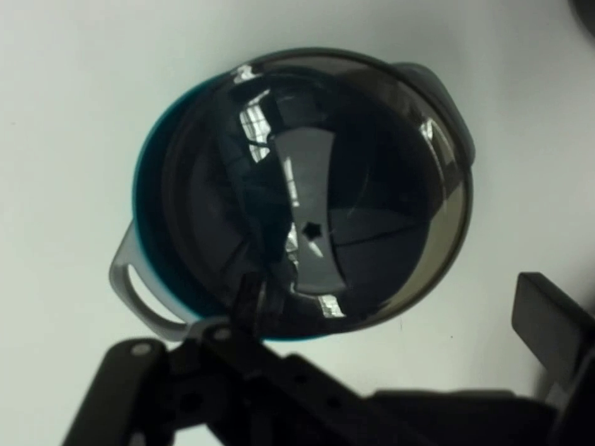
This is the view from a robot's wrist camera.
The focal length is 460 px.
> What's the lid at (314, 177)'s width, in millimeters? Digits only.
113
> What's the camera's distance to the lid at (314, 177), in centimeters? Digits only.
15.3
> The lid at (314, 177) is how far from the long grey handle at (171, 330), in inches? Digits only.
3.7
